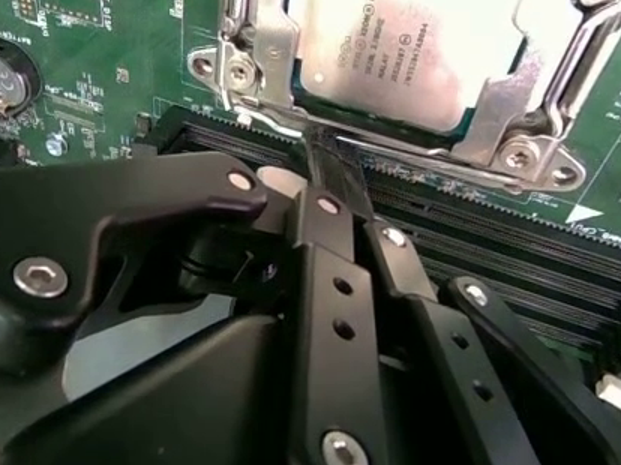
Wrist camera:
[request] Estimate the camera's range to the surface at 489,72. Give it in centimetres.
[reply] The surface at 489,72 sits 12.6 cm from the camera.
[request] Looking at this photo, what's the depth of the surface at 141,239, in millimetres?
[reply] The estimated depth of the surface at 141,239 from the camera is 93 mm.
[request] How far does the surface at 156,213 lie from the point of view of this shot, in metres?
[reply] In camera coordinates, the surface at 156,213 has a depth of 0.093 m.
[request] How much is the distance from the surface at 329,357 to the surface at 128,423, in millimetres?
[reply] The estimated distance from the surface at 128,423 to the surface at 329,357 is 27 mm.
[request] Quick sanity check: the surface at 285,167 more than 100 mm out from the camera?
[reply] Yes.
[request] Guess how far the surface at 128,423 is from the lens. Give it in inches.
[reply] From the lens, the surface at 128,423 is about 2.5 in away.
